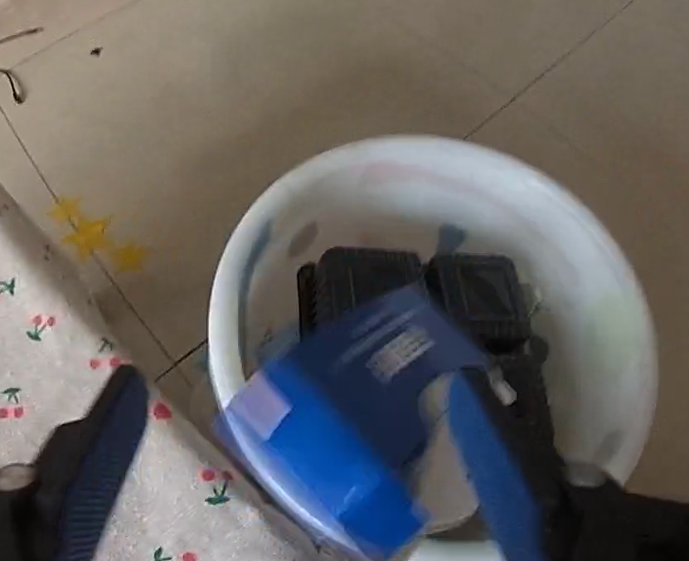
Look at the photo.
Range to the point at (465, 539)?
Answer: 14.9 centimetres
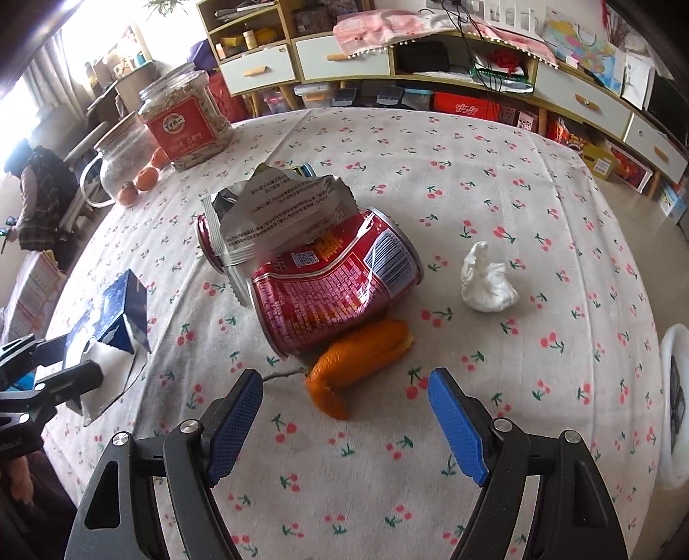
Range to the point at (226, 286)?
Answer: 18.2 centimetres
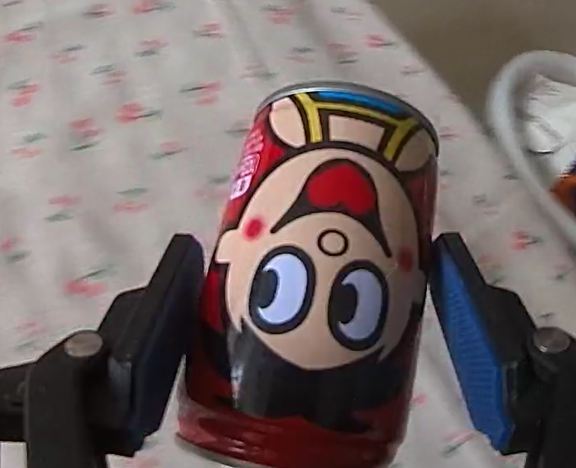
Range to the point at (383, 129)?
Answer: 10.5 centimetres
